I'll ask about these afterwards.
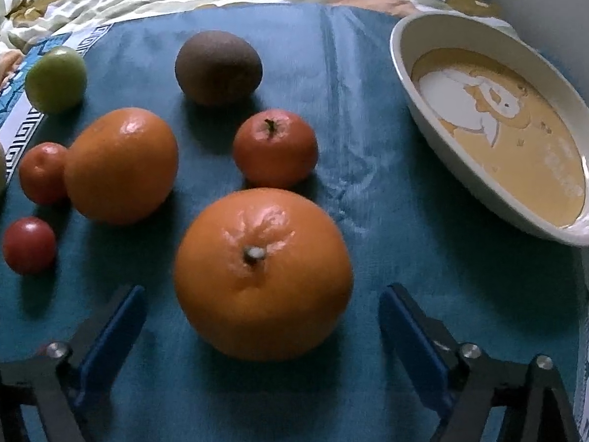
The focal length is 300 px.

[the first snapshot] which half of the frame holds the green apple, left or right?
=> left
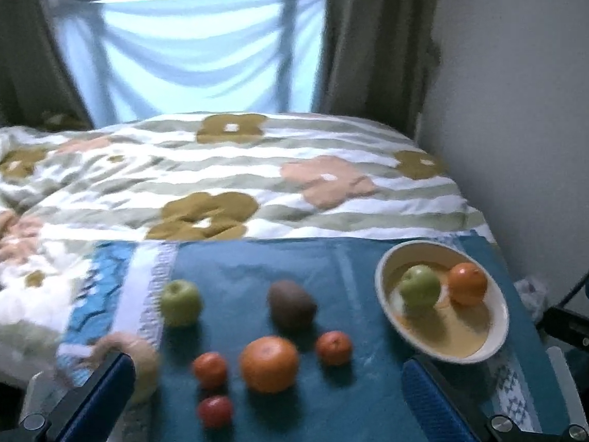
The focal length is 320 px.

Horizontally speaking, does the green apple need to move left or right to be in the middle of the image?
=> right
